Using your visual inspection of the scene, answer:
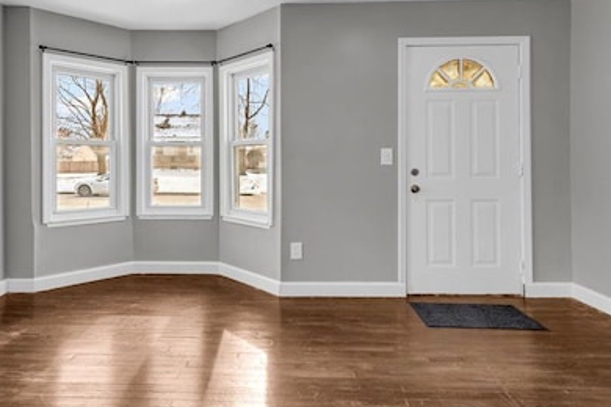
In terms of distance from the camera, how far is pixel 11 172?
3.70m

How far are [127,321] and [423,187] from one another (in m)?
2.51

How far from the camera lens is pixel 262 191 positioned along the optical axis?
4234mm

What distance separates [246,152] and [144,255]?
144 centimetres

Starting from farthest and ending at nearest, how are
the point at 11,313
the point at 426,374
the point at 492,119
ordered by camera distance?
1. the point at 492,119
2. the point at 11,313
3. the point at 426,374

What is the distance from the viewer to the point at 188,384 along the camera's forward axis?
2341mm

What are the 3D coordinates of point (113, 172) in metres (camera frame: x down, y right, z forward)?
(-0.30, -1.86, 4.30)

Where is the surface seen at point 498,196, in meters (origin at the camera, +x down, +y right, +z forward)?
(-0.07, 1.56, 3.97)

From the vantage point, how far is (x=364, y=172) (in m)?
3.87

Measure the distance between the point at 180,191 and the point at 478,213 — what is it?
2707 mm

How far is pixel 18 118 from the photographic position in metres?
3.66

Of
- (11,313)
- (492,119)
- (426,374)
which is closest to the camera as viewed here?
(426,374)

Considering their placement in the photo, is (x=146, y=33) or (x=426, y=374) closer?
(x=426, y=374)

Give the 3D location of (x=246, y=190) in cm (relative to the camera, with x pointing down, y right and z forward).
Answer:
(-13, -57, 435)

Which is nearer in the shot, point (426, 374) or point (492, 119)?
point (426, 374)

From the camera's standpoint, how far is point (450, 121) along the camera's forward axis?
3904 millimetres

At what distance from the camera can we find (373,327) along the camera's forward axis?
127 inches

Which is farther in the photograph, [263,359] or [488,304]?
[488,304]

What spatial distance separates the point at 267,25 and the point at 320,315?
94.8 inches

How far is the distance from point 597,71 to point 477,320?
6.76 ft

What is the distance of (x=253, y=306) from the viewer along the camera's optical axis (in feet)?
11.9

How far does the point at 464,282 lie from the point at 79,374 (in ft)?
9.72

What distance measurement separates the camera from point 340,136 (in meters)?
3.83
